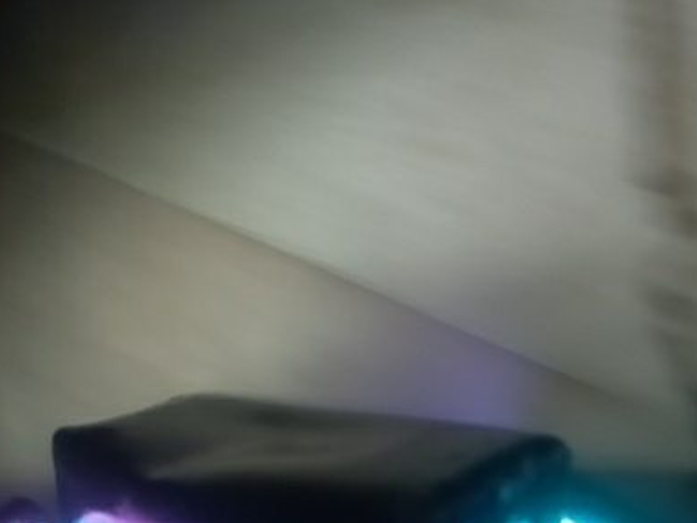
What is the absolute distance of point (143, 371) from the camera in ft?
0.272

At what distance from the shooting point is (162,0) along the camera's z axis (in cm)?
8.3

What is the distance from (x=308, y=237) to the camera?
80mm

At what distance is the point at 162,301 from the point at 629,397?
0.204 feet

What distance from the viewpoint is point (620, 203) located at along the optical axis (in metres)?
0.076

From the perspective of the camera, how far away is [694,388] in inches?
2.91

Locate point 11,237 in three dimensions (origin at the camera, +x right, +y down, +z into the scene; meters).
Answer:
(-0.051, -0.004, 0.086)

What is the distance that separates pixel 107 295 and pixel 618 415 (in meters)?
0.070

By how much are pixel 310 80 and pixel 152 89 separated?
0.073 feet

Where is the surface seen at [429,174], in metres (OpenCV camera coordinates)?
(0.010, -0.011, 0.078)

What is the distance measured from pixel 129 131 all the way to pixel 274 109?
21 millimetres

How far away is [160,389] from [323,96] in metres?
0.046

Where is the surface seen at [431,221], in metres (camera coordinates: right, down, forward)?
(0.011, -0.005, 0.078)

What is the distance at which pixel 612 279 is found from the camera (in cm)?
7.5

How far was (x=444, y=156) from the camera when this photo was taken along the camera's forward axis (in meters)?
0.078

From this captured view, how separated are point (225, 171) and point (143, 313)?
0.077 ft

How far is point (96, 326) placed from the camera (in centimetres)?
8.4

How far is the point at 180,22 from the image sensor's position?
8.2 centimetres
